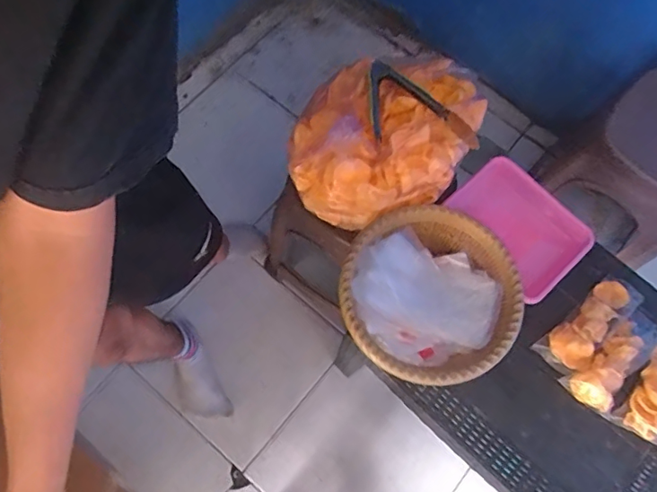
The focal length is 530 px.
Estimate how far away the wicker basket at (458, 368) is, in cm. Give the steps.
Endpoints: (338, 299), (524, 299)
Physical span ≈ 29.6 cm
Span in the image = 524 - 338 = 186 px
Distance = focal length × physical span / span in the image = 530 × 29.6 / 186 = 84.3 cm
